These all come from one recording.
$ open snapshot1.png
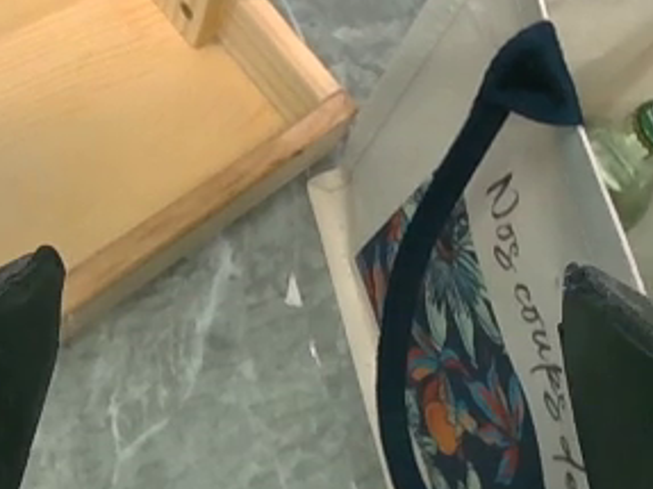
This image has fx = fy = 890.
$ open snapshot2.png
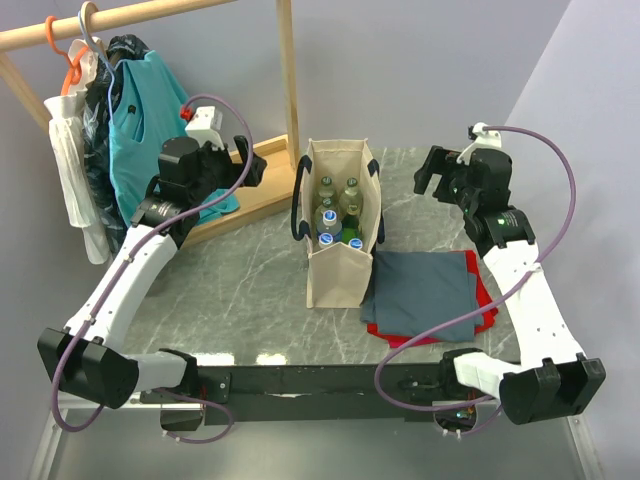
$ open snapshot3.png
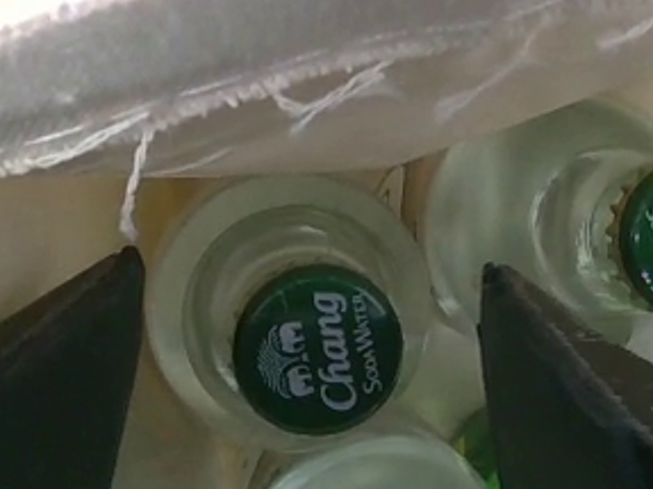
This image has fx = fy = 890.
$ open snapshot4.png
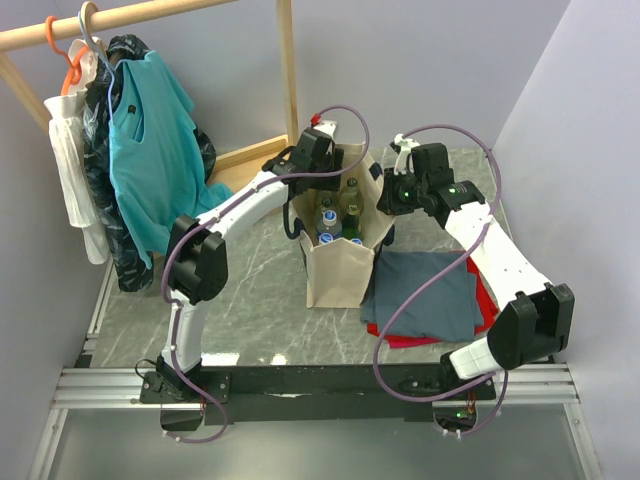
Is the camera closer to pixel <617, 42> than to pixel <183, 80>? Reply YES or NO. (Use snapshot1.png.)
YES

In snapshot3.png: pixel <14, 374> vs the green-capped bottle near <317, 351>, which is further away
Seen from the camera, of pixel <14, 374> and the green-capped bottle near <317, 351> the further one is the green-capped bottle near <317, 351>.

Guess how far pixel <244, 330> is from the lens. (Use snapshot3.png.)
Pixel <244, 330> appears at a camera distance of 13.8 cm.

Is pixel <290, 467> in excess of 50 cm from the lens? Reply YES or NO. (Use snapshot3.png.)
NO

